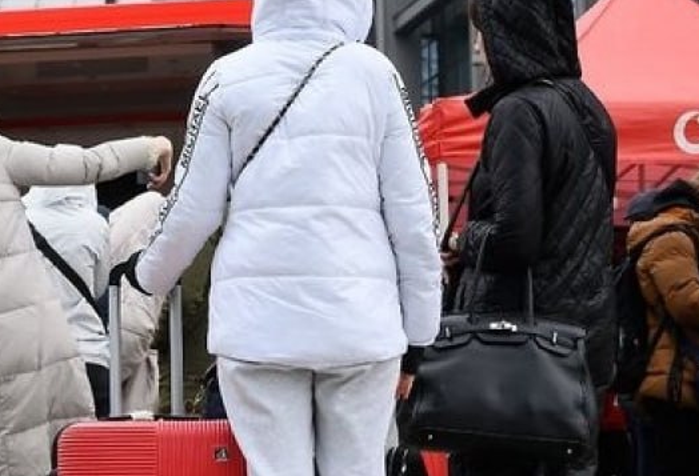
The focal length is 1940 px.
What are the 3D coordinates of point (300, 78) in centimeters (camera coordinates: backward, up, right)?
(-471, 39, -12)

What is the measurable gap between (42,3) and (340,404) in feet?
20.6

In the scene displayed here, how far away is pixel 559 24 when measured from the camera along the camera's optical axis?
5.49 meters

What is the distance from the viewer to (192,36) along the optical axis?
347 inches

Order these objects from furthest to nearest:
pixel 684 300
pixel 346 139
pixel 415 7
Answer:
1. pixel 415 7
2. pixel 684 300
3. pixel 346 139

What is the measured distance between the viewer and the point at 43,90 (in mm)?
10388

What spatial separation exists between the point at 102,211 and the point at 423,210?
136 inches

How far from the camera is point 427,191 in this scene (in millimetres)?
4792

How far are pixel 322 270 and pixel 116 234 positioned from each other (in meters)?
3.26

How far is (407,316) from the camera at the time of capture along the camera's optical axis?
474 centimetres

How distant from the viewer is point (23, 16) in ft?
29.7

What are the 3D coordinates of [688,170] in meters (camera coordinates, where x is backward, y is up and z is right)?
(-11.54, 0.41, 2.03)

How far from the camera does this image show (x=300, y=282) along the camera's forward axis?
4519mm

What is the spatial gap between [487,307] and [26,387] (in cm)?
154

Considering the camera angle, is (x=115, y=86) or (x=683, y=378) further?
(x=115, y=86)

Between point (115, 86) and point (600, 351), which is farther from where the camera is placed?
point (115, 86)

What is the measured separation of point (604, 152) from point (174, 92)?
530 centimetres

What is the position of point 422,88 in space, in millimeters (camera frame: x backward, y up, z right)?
(-39744, 3070, 1493)

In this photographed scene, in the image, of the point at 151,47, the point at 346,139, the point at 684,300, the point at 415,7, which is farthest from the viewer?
the point at 415,7

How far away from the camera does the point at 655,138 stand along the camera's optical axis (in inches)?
380

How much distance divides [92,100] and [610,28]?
2920 mm

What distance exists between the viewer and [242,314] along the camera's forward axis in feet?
15.0
